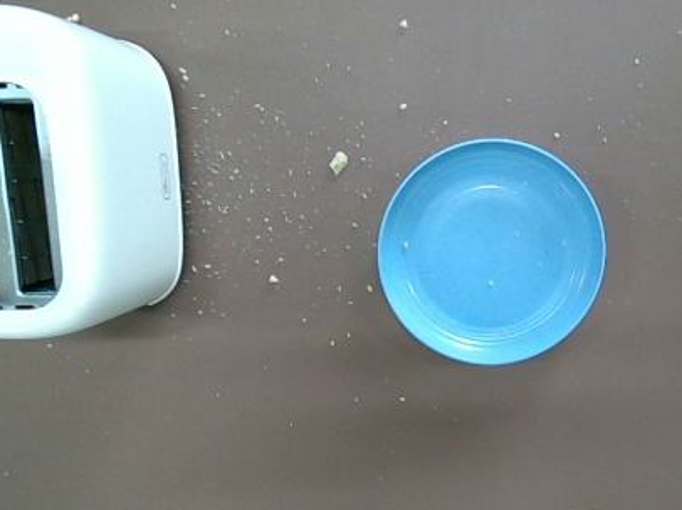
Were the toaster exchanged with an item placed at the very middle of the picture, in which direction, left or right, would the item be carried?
left

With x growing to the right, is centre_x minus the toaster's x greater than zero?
yes

